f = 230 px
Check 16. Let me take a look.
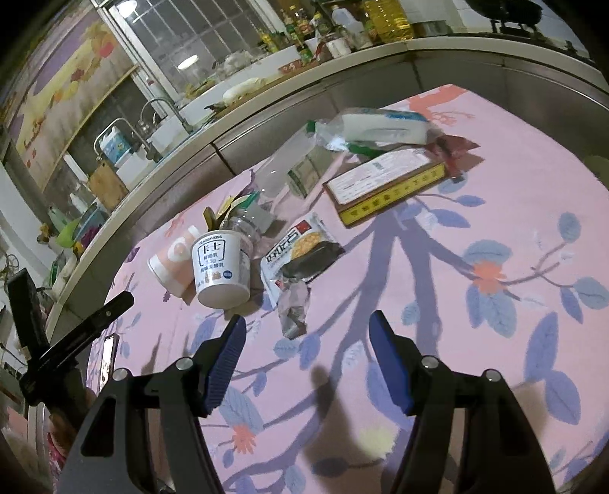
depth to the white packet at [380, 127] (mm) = 204
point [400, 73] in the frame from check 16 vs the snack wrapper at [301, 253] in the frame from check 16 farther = point [400, 73] in the frame from check 16
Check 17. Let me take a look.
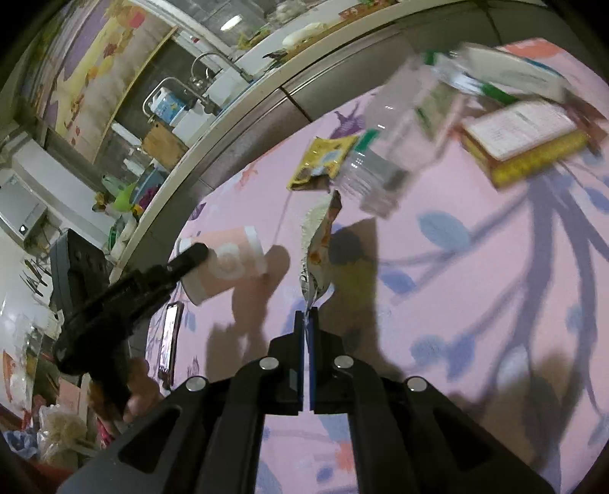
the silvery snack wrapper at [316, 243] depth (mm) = 141
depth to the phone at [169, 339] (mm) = 357
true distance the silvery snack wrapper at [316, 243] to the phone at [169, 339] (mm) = 366
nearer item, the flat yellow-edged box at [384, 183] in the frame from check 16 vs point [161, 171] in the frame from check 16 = flat yellow-edged box at [384, 183] in the frame from check 16
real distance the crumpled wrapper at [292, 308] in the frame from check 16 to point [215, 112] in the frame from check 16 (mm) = 1031
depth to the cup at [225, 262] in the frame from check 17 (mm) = 195
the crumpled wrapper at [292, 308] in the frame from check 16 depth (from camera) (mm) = 186
